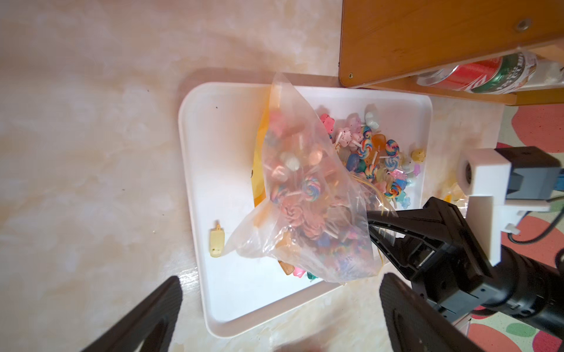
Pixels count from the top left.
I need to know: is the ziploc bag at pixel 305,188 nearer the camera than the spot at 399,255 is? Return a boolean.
True
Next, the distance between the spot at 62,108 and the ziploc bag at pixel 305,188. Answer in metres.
roughly 0.196 metres
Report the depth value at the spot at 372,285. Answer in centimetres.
Somewhere near 36.6 centimetres.
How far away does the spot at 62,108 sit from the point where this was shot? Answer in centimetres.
The depth is 14.9 centimetres.
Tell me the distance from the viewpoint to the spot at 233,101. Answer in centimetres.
Roughly 19.9 centimetres.
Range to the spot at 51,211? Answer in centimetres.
15.7 centimetres, roughly.
